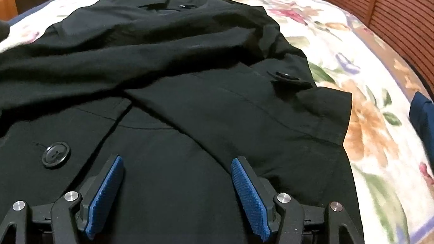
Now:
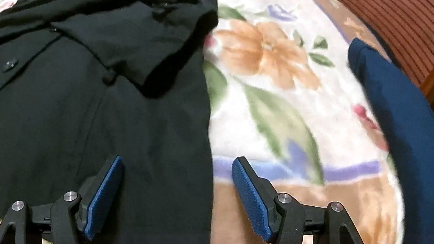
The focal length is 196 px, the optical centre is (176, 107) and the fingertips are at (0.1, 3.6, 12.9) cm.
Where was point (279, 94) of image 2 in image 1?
[383, 176]
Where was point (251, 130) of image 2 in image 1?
[378, 227]
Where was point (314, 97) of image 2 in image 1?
[399, 167]
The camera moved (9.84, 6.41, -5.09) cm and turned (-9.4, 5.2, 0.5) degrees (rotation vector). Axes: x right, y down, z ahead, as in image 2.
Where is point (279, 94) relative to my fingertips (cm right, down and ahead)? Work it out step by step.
Match in image 1: (383, 176)
Lens distortion: too large to triangulate
Estimated depth ≈ 18.2 cm
Right of the camera ≈ 10.7 cm
Down from the camera ≈ -1.3 cm
From the fingertips = (right, down, depth) − fingertips = (10.7, -1.3, 18.2) − (0.1, 3.6, 12.9) = (10.6, -4.9, 5.3) cm
If I closed now, would that point be between the fingertips? no
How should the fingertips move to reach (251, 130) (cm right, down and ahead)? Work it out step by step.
Match in image 1: (378, 227)
Lens distortion: too large to triangulate
Estimated depth ≈ 14.8 cm
Right of the camera ≈ 6.0 cm
Down from the camera ≈ 1.9 cm
From the fingertips = (right, down, depth) − fingertips = (6.0, 1.9, 14.8) − (0.1, 3.6, 12.9) = (5.9, -1.7, 1.9) cm
If I closed now, would that point be between the fingertips? no
